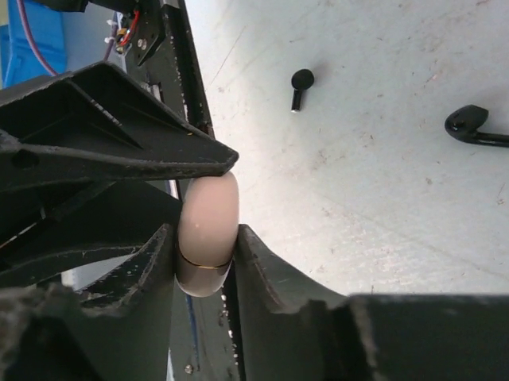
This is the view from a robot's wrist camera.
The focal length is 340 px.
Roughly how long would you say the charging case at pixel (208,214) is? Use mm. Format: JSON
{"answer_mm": 47}

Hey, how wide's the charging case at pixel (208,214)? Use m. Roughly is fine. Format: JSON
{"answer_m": 0.02}

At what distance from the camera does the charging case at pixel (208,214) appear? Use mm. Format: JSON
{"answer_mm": 123}

